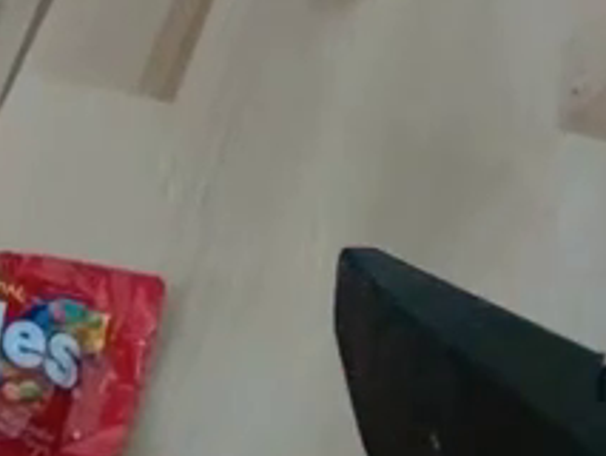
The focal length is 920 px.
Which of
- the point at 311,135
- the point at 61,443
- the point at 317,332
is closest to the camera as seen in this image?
the point at 61,443

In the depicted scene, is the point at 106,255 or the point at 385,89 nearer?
the point at 106,255

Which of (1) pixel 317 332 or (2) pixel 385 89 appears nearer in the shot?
(1) pixel 317 332

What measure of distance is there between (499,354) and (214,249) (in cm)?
13.1

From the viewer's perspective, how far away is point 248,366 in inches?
7.83

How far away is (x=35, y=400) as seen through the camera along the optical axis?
0.183m

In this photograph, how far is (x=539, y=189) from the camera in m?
0.221

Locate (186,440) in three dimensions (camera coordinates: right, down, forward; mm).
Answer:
(-24, 43, 191)

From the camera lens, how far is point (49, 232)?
0.212m

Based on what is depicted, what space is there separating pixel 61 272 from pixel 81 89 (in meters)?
0.054

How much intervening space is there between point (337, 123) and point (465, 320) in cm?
14.0

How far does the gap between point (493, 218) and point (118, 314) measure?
0.278 ft

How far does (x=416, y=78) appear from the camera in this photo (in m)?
0.235

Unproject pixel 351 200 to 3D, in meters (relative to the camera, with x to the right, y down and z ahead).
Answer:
(0.010, -0.006, 0.218)

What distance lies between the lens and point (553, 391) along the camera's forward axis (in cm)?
7.9

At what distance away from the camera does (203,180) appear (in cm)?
21.9

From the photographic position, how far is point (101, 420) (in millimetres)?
188

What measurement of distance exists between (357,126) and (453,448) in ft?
0.479

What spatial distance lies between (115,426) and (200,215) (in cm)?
5.3

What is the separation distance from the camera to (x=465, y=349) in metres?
0.086

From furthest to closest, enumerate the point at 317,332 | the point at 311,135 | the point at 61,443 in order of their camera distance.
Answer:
1. the point at 311,135
2. the point at 317,332
3. the point at 61,443

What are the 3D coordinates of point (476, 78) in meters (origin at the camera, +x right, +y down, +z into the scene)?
(0.040, -0.036, 0.235)
